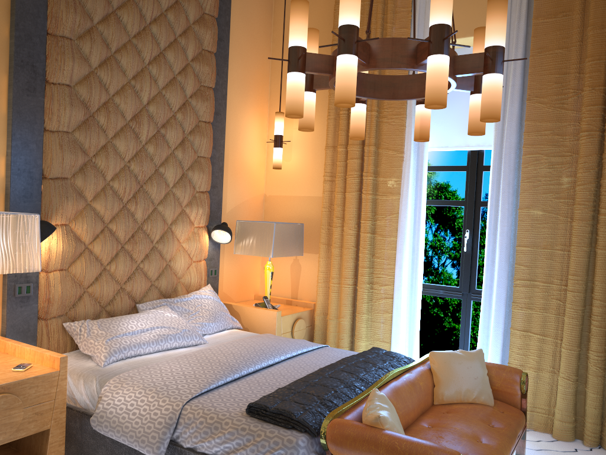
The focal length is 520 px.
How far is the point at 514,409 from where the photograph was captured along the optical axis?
3201 mm

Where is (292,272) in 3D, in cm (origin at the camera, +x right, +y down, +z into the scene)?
(-10, 33, 513)

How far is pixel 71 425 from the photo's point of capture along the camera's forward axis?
9.75 feet

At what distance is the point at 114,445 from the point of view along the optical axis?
9.12ft

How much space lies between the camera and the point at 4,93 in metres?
3.06

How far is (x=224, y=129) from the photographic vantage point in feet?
15.2

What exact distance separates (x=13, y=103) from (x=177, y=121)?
131 cm

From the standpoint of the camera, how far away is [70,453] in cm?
298

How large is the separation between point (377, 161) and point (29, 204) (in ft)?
8.81

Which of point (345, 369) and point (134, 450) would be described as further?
point (345, 369)

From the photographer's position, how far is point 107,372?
9.93 ft

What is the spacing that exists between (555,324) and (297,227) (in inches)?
86.9

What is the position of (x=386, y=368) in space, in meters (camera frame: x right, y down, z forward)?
(0.51, 0.79, 3.19)

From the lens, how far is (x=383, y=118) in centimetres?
444

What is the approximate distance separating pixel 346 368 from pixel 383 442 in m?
0.95

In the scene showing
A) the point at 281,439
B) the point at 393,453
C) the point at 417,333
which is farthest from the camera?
the point at 417,333

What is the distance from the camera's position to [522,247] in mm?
3892

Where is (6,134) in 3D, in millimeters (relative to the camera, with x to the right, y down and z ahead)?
(-1745, -609, 3085)

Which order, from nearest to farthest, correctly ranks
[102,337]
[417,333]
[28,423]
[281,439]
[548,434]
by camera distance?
[281,439], [28,423], [102,337], [548,434], [417,333]

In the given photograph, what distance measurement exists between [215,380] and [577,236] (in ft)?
8.60

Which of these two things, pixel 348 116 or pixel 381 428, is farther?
pixel 348 116

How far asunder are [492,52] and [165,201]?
2650mm
